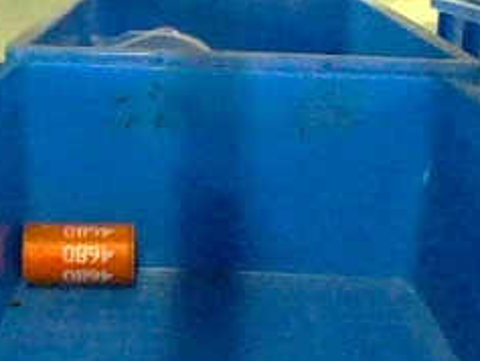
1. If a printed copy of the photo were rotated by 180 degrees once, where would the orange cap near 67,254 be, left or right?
Right
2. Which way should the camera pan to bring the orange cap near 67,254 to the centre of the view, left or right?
Left
